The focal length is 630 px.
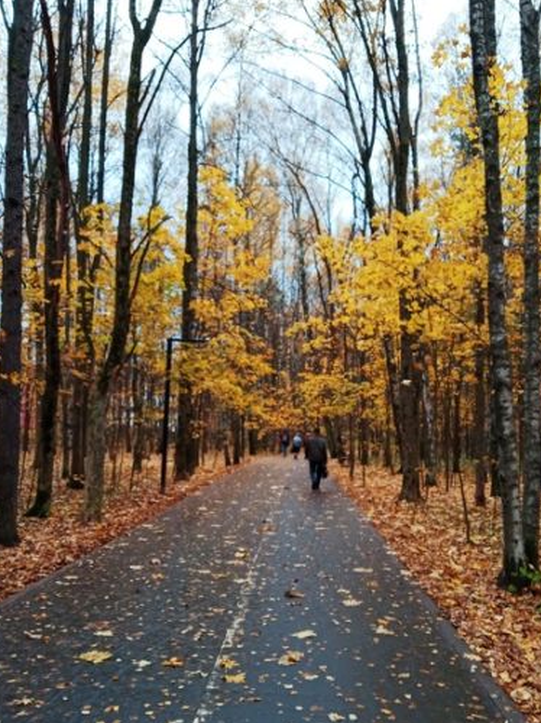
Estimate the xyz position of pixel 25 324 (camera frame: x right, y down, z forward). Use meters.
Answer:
(-8.80, -1.32, 22.73)

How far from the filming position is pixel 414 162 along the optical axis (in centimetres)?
1900

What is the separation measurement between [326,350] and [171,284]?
17.2 m

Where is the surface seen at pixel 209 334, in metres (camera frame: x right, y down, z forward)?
(-2.14, -0.93, 21.89)

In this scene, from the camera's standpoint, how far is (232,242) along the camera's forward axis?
864 inches

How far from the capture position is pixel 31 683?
4677 mm

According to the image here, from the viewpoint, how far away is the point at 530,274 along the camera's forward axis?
7406 mm

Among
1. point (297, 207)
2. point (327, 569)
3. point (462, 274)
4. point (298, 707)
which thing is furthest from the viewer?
point (297, 207)

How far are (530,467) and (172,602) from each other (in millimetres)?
4426

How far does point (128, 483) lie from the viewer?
60.3ft

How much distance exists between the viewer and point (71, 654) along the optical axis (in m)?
5.23

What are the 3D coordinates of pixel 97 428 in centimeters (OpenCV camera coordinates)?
(-331, 129, 1207)

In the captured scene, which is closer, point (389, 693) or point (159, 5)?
point (389, 693)

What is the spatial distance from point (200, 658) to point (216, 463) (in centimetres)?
2557

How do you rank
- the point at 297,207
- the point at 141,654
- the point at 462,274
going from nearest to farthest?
the point at 141,654, the point at 462,274, the point at 297,207

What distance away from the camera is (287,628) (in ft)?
19.5

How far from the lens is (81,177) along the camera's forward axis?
15769 mm

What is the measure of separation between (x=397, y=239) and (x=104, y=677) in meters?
8.81

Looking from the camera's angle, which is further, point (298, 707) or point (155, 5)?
point (155, 5)

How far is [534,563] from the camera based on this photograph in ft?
23.9

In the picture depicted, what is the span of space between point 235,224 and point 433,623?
13.3 m

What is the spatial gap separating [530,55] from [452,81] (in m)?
15.2

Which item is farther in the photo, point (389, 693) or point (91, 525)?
point (91, 525)
